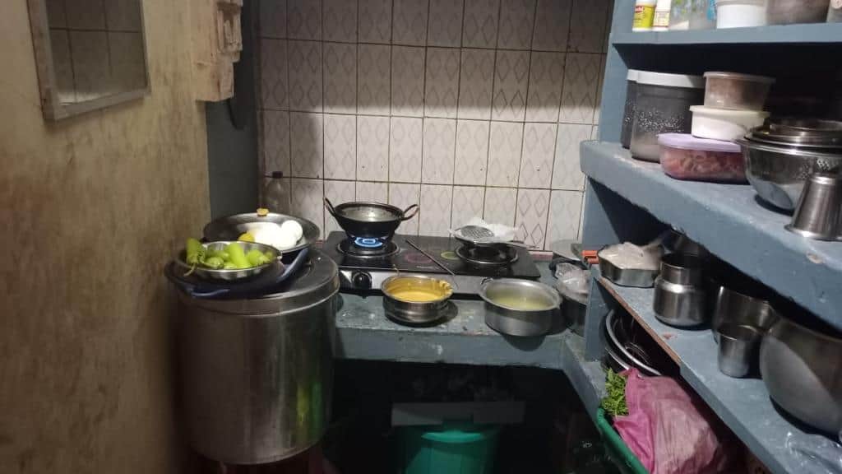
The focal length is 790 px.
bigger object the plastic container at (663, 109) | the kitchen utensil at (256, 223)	kitchen utensil
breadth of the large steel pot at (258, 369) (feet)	1.3
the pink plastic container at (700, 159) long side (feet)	0.6
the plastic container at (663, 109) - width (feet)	0.5
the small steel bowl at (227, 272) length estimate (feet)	0.7
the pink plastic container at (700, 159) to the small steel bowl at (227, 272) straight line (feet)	3.4
